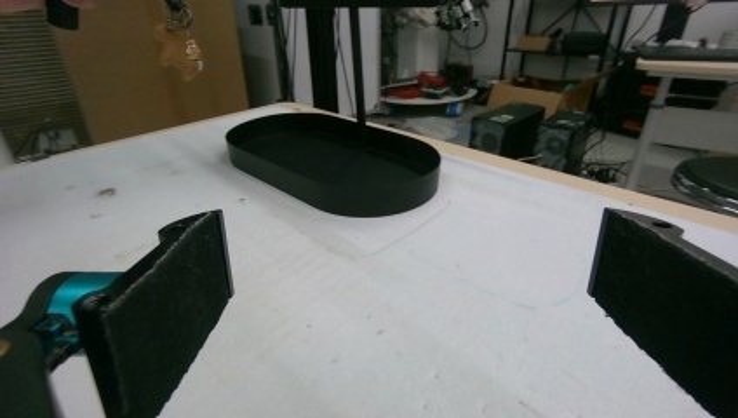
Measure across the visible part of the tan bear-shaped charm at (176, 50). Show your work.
Actual size ≈ 4.1 cm
Opposite edges: (162, 65), (191, 36)
Size in pixels = sqrt((191 - 162)^2 + (65 - 36)^2) = 41 px
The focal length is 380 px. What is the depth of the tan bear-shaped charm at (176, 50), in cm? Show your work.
Distance from the camera = focal length * actual size / size in pixels = 380 * 4.1 / 41 = 38.0 cm
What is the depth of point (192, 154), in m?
0.510
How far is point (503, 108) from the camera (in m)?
1.787
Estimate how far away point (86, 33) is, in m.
1.621
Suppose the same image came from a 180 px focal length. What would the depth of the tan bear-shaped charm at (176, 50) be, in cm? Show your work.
Distance from the camera = focal length * actual size / size in pixels = 180 * 4.1 / 41 = 18.0 cm
